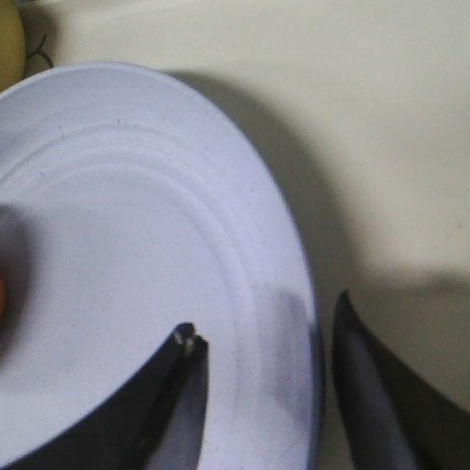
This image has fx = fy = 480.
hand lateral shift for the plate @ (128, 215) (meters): 0.05 left
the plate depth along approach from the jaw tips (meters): 0.08
